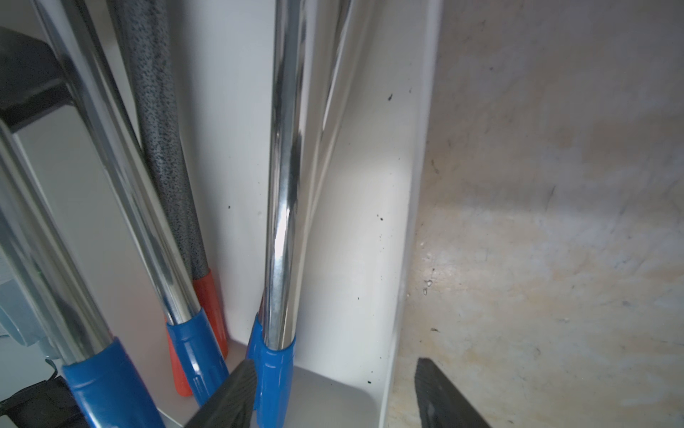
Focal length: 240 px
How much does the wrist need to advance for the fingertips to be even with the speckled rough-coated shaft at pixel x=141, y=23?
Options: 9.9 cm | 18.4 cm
9.9 cm
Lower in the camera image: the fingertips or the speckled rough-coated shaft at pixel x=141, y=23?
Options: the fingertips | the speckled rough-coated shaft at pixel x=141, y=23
the fingertips
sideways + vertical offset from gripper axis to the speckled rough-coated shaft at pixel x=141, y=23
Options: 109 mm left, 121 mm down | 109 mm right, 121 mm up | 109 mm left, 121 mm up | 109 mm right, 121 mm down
109 mm left, 121 mm up
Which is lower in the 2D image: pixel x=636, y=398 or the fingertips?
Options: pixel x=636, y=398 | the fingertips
pixel x=636, y=398
